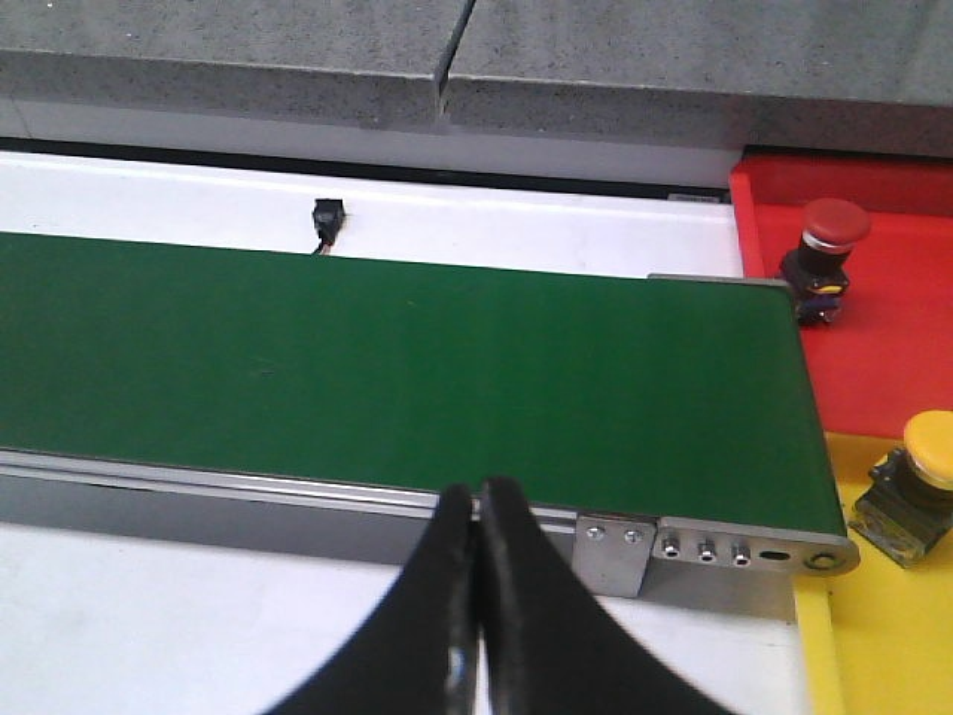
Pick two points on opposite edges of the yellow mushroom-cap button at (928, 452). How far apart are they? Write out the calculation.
Actual span ≈ 3.3 cm
Opposite edges: (928, 411), (928, 483)
Span in pixels = 483 - 411 = 72 px
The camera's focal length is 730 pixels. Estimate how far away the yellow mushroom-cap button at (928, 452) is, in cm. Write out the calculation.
Depth = focal length · actual span / span in pixels = 730 · 3.3 / 72 = 33.5 cm
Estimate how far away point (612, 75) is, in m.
0.51
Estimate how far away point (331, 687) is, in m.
0.06
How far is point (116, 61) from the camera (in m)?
0.55
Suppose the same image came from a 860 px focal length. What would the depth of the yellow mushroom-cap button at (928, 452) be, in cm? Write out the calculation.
Depth = focal length · actual span / span in pixels = 860 · 3.3 / 72 = 39.4 cm
